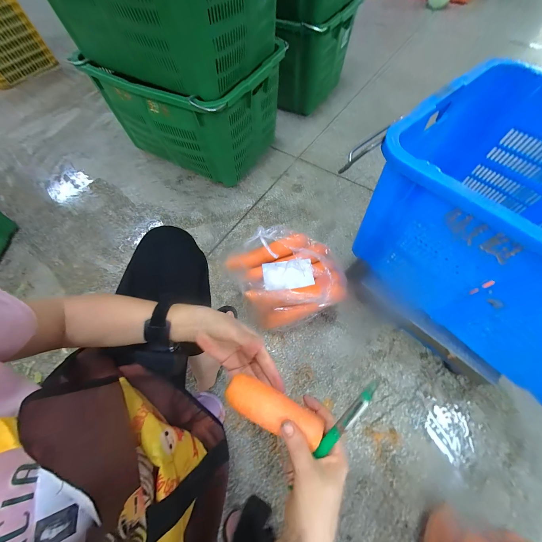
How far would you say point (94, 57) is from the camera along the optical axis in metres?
0.845

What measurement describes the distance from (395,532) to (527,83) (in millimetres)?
1059

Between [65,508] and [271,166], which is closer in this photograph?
[65,508]

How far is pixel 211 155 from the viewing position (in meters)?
0.910

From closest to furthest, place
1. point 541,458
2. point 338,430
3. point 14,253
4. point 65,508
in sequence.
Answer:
point 65,508, point 338,430, point 541,458, point 14,253

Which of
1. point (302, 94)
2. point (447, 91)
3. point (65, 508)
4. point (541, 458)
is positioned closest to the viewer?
point (65, 508)

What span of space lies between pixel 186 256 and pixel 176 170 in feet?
2.679

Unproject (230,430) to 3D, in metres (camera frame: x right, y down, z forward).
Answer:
(-0.108, 0.429, 0.623)

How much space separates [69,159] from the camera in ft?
3.819

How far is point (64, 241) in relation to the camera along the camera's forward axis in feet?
3.109

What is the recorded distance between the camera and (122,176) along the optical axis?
3.650ft

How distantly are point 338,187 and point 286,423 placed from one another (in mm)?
959

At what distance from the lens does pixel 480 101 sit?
561mm

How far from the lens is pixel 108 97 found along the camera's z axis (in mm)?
914

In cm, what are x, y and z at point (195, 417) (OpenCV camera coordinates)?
(-14.5, 28.0, 44.1)

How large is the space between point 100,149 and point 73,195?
0.283 metres

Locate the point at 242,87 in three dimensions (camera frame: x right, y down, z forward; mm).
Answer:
(-91, -578, 728)

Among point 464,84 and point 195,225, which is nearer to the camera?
point 464,84

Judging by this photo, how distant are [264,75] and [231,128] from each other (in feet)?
0.694

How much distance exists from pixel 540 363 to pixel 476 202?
1.187 feet

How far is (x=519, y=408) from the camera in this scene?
0.644m

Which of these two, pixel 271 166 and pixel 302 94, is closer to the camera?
pixel 271 166

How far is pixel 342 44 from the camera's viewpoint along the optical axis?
1.111m
